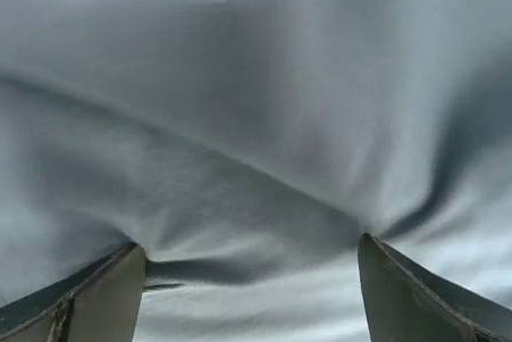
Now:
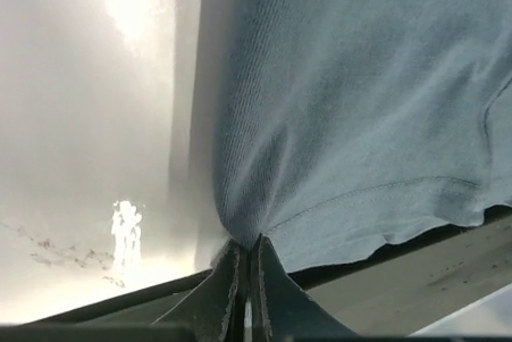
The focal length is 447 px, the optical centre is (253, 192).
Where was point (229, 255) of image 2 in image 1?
on the gripper
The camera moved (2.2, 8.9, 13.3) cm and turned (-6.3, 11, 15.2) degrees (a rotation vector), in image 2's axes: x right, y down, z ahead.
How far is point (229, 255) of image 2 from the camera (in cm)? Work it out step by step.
Match in image 1: it moves with the camera, so can't triangulate
Depth by eye ≈ 12.4 cm
